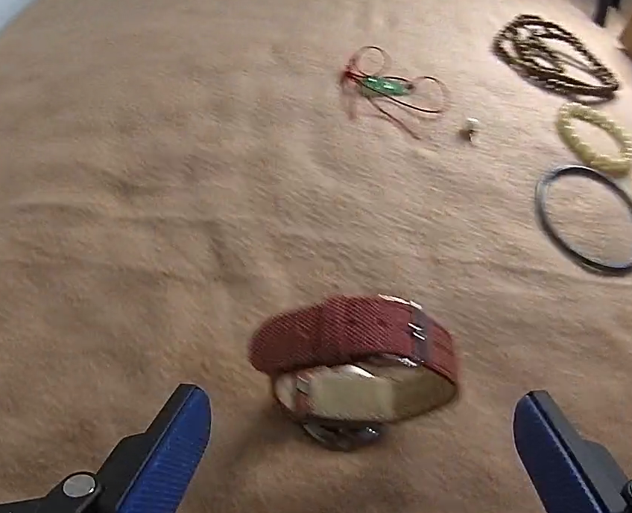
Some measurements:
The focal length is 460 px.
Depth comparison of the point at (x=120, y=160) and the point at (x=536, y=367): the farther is the point at (x=120, y=160).
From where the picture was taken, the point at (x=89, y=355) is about 164 mm away.
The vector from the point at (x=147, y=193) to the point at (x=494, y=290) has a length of 164 mm.
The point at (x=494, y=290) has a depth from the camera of 188 mm.
